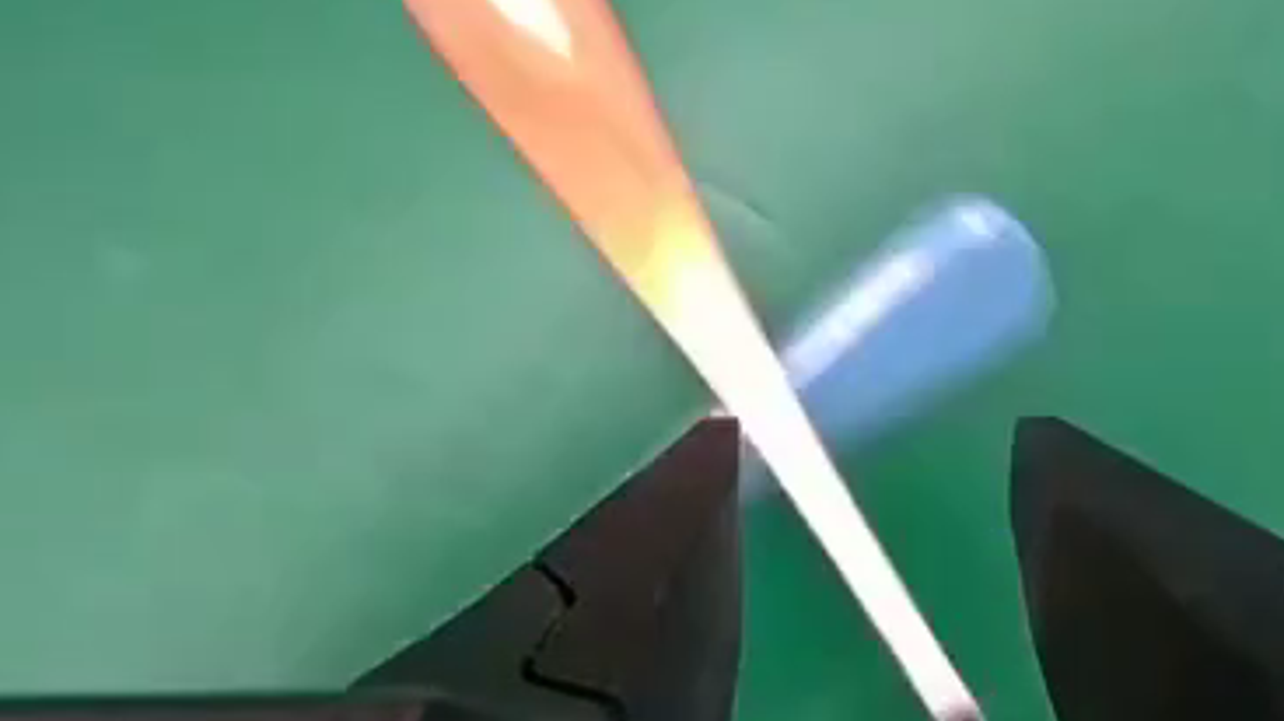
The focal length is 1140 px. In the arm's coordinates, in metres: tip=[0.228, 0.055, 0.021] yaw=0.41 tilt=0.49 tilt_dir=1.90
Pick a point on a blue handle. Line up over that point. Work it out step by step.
Blue handle: at (914, 306)
Spot straight below the gripper: (853, 462)
Error right in the picture ≈ 0.007 m
Error up in the picture ≈ 0.020 m
Picture right, in the arm's axes = (cos(yaw), sin(yaw)) = (cos(0.41), sin(0.41)) = (0.917, 0.399)
Picture up, in the arm's axes = (-sin(yaw), cos(yaw)) = (-0.399, 0.917)
Move = error right * picture right + error up * picture up = 0.007 * (0.917, 0.399) + 0.020 * (-0.399, 0.917) = (-0.002, 0.021) m
Goal = tip + move = (0.228, 0.055) + (-0.002, 0.021) = (0.226, 0.076) m
Length of the move = sqrt((-0.002)^2 + 0.021^2) = 0.021 m
Lined up already (within 0.02 m)? 0.021 >= 0.02, so no
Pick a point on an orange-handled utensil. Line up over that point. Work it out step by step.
Orange-handled utensil: at (565, 89)
Spot straight below the gripper: (853, 462)
Error right in the picture ≈ -0.036 m
Error up in the picture ≈ 0.046 m
Picture right, in the arm's axes = (cos(yaw), sin(yaw)) = (cos(0.41), sin(0.41)) = (0.917, 0.399)
Picture up, in the arm's axes = (-sin(yaw), cos(yaw)) = (-0.399, 0.917)
Move = error right * picture right + error up * picture up = -0.036 * (0.917, 0.399) + 0.046 * (-0.399, 0.917) = (-0.051, 0.028) m
Goal = tip + move = (0.228, 0.055) + (-0.051, 0.028) = (0.177, 0.083) m
Length of the move = sqrt((-0.051)^2 + 0.028^2) = 0.058 m
Lined up already (within 0.02 m)? 0.058 >= 0.02, so no
